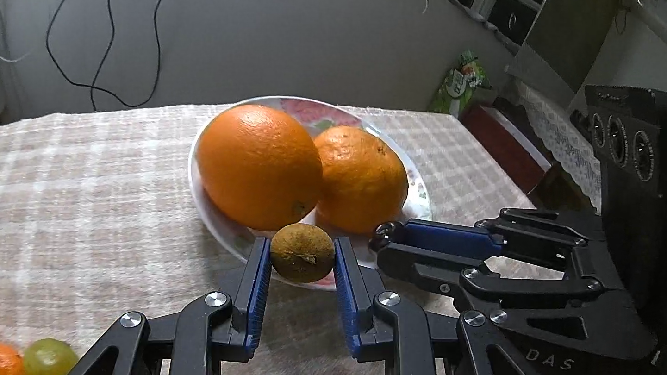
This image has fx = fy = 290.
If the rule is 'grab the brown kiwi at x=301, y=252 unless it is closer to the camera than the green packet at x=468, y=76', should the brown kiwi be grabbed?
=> no
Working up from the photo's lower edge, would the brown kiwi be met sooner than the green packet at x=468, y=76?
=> yes
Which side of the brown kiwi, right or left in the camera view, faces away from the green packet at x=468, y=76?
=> left
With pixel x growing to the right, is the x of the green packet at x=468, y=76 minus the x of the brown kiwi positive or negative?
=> positive
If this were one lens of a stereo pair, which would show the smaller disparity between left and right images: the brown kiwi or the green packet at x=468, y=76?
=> the green packet
